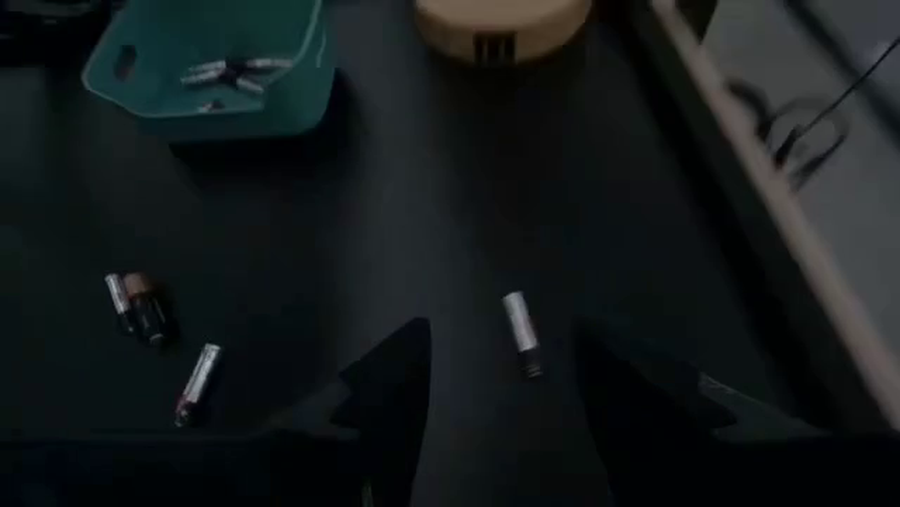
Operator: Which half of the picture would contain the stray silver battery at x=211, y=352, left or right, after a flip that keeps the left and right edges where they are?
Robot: left
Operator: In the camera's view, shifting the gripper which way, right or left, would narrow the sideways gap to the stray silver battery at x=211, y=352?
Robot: left
